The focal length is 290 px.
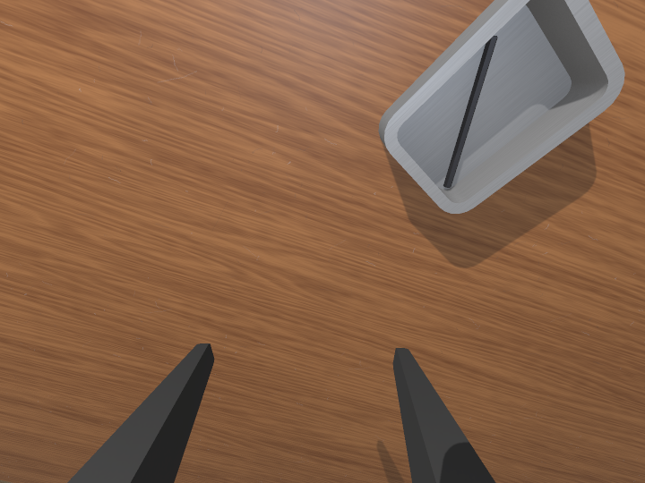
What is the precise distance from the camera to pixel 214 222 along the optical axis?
0.729ft

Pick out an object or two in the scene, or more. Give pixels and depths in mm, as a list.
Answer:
- tray (516, 102): 169 mm

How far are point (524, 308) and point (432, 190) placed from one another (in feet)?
0.500

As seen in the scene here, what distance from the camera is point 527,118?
17.3 centimetres

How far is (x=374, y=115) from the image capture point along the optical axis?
0.180 m

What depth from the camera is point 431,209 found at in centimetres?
20.7

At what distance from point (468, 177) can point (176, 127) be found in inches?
7.55

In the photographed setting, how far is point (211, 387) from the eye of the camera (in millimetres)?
321

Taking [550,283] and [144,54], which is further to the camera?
[550,283]

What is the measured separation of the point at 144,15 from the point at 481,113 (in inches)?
7.86

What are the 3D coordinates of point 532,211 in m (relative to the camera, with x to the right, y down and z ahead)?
(0.146, -0.021, 0.203)

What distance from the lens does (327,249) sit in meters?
0.227

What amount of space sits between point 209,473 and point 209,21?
530 mm

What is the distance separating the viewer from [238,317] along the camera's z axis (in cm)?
26.8

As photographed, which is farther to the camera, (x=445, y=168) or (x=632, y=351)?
(x=632, y=351)

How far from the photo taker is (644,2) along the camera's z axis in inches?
5.79

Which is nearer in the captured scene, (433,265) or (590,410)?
(433,265)

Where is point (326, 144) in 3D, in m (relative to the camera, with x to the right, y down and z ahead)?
(0.003, -0.063, 0.190)
